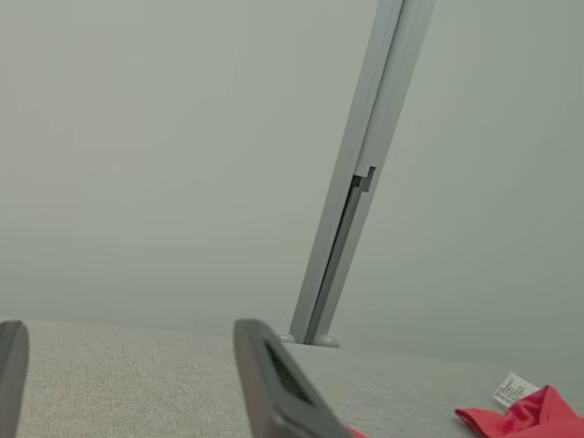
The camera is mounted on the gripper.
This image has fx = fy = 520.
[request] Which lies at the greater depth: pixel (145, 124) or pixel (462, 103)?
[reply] Of pixel (145, 124) and pixel (462, 103), the camera is farther from pixel (462, 103).
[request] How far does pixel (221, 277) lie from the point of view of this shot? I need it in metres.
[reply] Measured from the camera, pixel (221, 277) is 0.758 metres away.
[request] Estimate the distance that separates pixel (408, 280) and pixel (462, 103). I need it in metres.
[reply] Going straight from pixel (408, 280) to pixel (462, 103) covers 0.261 metres.
